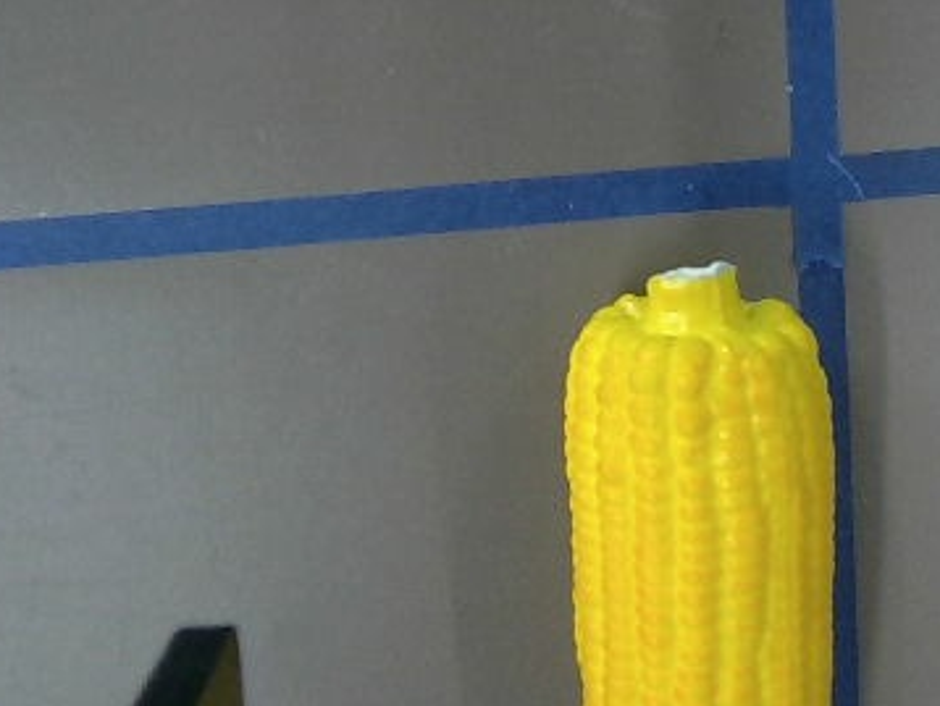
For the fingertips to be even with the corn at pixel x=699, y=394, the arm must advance 57 mm.
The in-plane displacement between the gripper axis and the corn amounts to 20 mm right and 19 mm up.
